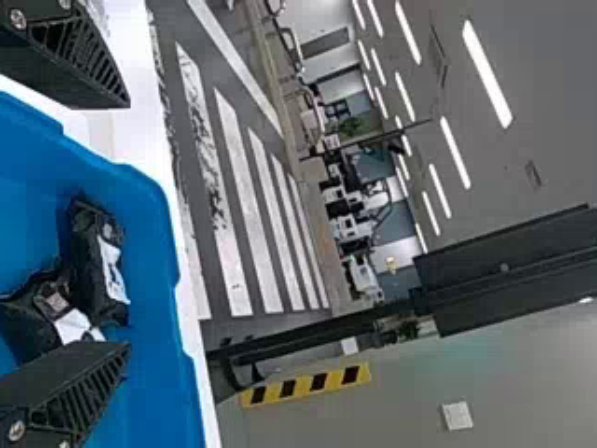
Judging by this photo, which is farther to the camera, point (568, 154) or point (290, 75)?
point (290, 75)

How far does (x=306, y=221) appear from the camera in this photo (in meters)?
7.028

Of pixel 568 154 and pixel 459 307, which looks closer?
pixel 459 307

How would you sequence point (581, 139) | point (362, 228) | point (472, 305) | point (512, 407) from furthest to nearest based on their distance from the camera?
point (362, 228) > point (581, 139) > point (512, 407) > point (472, 305)

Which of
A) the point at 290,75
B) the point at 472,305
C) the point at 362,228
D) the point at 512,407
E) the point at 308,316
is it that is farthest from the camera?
the point at 362,228

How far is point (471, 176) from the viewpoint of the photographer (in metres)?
6.209

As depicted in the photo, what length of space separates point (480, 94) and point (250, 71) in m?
3.288

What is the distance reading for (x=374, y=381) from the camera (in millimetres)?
2291

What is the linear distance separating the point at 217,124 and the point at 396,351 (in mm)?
2489

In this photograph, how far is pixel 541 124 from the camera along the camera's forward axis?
12.198 feet

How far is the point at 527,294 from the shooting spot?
1.600 meters

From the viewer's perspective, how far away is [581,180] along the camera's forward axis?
3398 mm

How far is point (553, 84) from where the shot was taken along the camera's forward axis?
3.350 meters

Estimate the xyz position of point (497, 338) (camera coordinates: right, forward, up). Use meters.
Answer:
(1.054, 2.204, -0.612)

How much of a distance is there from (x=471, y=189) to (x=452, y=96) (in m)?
1.482

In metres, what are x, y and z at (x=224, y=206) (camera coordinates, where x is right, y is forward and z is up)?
(-0.595, 3.226, 0.142)

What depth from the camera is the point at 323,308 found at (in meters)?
6.063

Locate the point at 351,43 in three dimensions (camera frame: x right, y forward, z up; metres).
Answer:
(1.129, 8.732, 3.876)

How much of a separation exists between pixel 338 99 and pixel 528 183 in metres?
5.372

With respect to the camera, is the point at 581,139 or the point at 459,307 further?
the point at 581,139

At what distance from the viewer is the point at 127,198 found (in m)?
0.455

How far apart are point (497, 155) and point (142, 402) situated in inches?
209.77

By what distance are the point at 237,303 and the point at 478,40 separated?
3805 millimetres
